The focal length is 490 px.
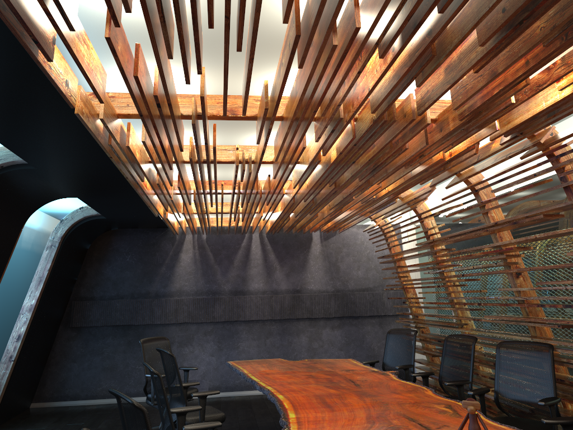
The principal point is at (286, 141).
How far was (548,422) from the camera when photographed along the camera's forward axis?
11.5 ft

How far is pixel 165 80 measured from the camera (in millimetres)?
2812

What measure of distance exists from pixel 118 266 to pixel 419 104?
7702 millimetres

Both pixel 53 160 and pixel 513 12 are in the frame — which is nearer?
pixel 513 12

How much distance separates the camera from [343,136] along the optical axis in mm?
4214

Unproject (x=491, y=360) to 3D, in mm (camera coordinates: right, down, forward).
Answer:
(2475, 2641, 5923)

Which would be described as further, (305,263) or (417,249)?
(305,263)

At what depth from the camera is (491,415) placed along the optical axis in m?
6.03

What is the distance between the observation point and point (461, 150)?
4.41 meters

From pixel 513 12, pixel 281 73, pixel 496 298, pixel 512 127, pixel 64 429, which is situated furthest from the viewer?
pixel 64 429

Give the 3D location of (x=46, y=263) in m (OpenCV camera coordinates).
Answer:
(-3.76, 1.92, 7.71)

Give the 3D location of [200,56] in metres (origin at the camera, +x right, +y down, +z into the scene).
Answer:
(-0.44, -0.44, 2.54)

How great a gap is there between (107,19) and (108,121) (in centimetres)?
131

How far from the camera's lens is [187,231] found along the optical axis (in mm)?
9739

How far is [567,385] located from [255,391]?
5990 mm

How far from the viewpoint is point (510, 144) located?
419 centimetres

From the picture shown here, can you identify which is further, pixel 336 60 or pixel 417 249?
pixel 417 249

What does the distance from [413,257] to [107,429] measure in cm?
501

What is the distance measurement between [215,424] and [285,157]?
2188 mm

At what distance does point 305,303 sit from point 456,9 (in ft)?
27.2

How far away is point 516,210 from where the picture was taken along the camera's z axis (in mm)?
6765

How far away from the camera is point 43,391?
860 cm

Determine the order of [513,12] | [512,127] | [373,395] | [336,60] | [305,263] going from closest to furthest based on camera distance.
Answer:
[513,12], [336,60], [512,127], [373,395], [305,263]
